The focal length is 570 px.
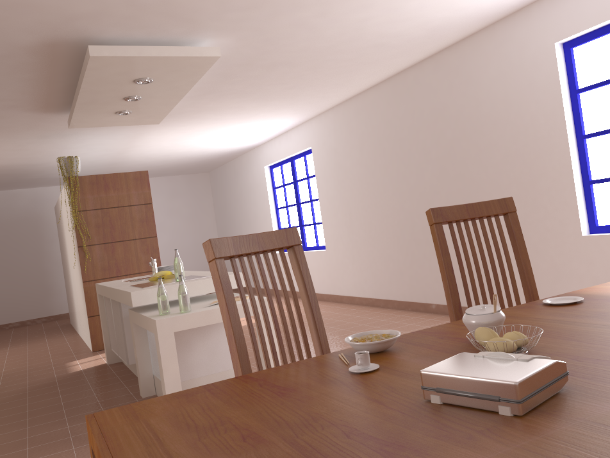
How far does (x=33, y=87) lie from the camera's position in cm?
460

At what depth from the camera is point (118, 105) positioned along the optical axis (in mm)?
5004

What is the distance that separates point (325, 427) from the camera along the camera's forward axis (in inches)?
35.4

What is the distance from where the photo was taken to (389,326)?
18.0 ft

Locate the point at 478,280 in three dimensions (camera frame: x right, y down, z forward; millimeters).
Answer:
(593, 176, 1949)

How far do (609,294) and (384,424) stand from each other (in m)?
1.10

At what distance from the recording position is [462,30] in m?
4.75

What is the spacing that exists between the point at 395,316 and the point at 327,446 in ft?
17.3

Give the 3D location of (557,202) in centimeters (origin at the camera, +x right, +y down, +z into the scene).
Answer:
(193, -20, 437)

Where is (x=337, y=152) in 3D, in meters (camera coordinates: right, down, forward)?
(0.42, -0.97, 7.17)

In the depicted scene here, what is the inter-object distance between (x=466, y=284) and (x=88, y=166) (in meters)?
8.14

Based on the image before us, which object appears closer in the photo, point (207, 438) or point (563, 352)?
point (207, 438)

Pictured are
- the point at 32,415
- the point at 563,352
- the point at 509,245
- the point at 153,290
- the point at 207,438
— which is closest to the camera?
the point at 207,438

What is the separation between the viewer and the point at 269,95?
601 centimetres

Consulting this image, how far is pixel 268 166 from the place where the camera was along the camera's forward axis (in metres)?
9.35

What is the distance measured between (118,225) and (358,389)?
5.97m

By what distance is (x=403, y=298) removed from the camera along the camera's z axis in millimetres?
6318

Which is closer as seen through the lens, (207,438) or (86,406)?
(207,438)

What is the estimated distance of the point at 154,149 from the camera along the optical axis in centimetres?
824

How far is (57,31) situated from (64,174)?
10.4ft

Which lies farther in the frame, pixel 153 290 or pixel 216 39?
pixel 216 39

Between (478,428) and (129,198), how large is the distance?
6.33 metres

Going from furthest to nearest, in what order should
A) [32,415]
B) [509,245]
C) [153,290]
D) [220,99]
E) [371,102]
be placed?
[371,102]
[220,99]
[509,245]
[32,415]
[153,290]
